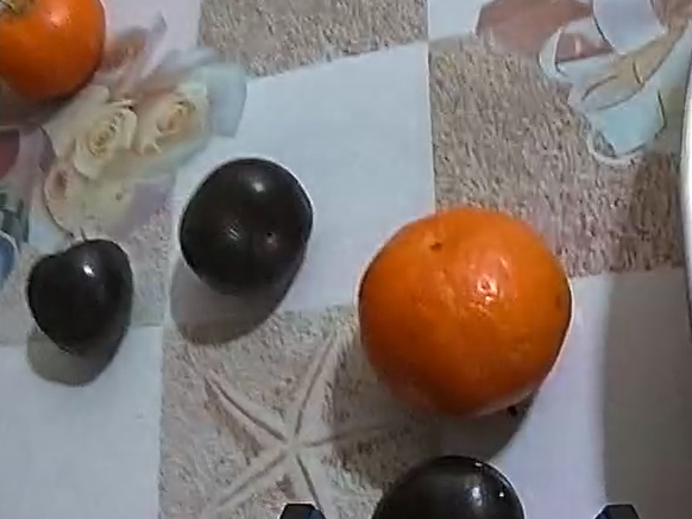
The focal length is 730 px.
The width of the small orange near x=465, y=306 is 3.5 cm.
